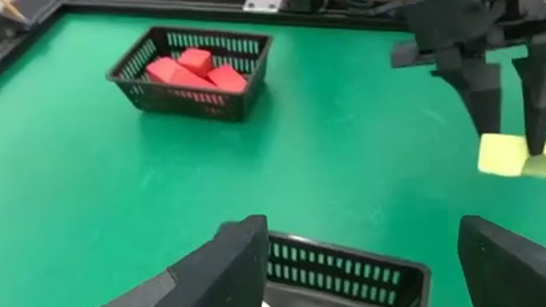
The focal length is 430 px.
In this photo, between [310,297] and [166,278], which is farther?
[310,297]

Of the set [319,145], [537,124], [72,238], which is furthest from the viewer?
[319,145]

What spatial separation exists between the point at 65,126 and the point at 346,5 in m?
0.396

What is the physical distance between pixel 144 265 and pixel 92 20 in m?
0.443

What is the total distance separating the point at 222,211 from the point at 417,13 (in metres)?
0.239

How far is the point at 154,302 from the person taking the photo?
6.6 centimetres

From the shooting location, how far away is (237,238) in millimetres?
92

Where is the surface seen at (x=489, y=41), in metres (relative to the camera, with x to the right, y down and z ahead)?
(0.143, -0.074, 0.270)

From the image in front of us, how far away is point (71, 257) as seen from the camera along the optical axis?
38.6cm

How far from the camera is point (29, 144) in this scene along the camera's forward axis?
1.615 feet

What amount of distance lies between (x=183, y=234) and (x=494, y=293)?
33.3 centimetres

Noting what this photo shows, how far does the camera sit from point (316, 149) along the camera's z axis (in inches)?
17.55

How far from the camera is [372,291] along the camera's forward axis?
1.029ft

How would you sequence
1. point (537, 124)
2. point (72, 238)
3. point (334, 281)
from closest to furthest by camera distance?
1. point (537, 124)
2. point (334, 281)
3. point (72, 238)

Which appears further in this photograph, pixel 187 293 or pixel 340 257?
pixel 340 257

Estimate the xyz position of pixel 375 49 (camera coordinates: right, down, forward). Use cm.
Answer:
(13.6, -13.7, 56.0)

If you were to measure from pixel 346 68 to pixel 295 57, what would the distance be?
69 millimetres

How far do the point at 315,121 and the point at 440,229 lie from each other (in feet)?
0.596

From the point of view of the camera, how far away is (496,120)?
30.9 centimetres

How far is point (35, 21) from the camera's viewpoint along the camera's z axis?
0.638 metres

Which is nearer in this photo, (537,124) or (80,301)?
(537,124)

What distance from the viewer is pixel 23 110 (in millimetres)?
534

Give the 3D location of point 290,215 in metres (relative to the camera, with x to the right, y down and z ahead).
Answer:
(0.017, 0.057, 0.391)
